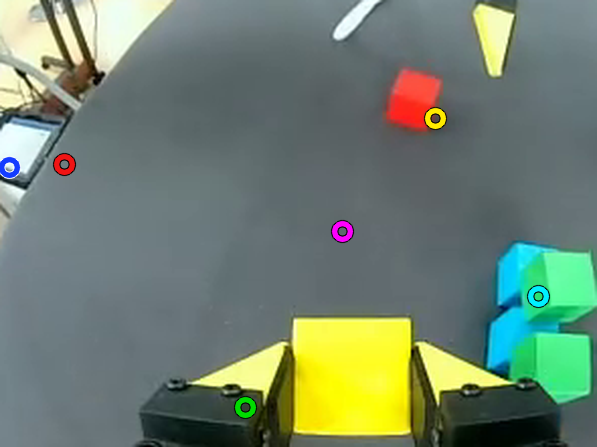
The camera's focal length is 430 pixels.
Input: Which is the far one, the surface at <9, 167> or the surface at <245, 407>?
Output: the surface at <9, 167>
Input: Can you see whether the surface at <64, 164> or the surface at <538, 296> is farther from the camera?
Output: the surface at <64, 164>
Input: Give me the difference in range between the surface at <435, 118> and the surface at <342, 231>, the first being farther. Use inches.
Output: 1.8 in
